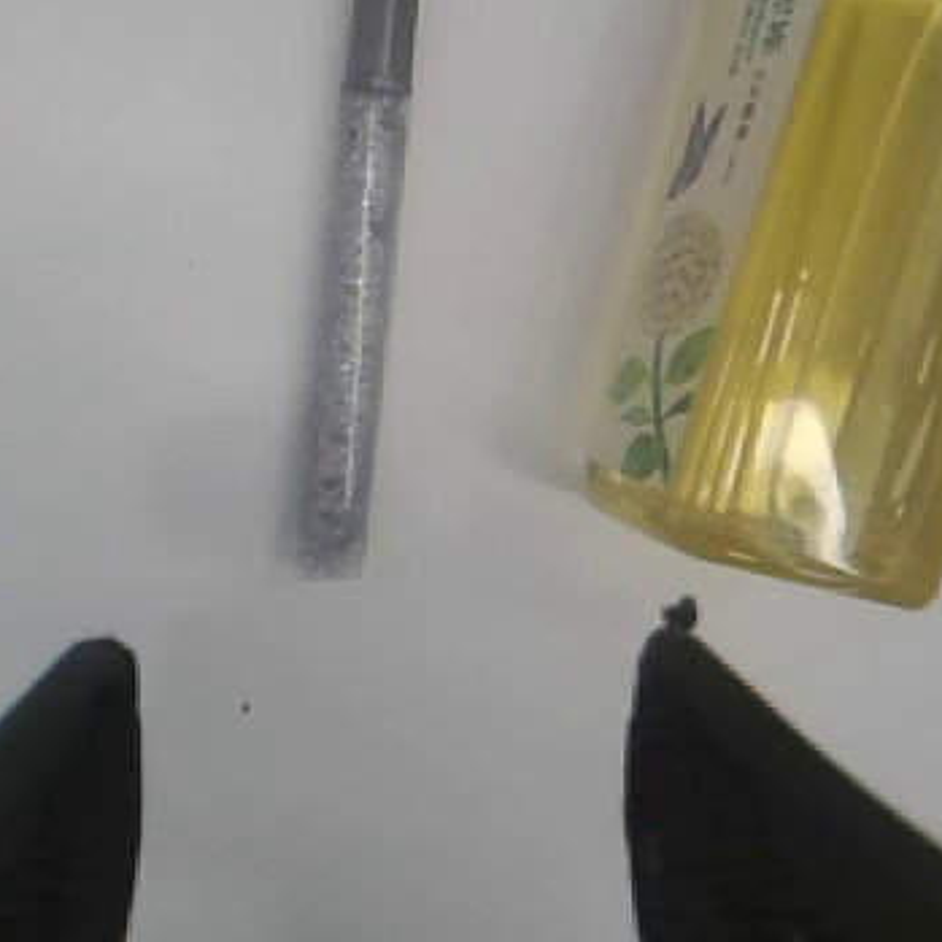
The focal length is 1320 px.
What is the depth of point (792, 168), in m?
0.23
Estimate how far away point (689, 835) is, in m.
0.10
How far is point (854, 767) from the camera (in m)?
0.30
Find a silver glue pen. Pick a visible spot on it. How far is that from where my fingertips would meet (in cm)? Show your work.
Where the fingertips would meet: pixel (392, 775), depth ~ 12.0 cm
Silver glue pen: pixel (346, 387), depth ~ 25.9 cm
Ahead = object depth - fingertip depth = 25.9 - 12.0 = 13.9 cm
Right of the fingertips ~ -0.6 cm
Down from the fingertips ~ -3.5 cm
Total distance = sqrt(ahead**2 + right**2 + down**2) = sqrt(13.9**2 + (-0.6)**2 + (-3.5)**2) = 14.3 cm
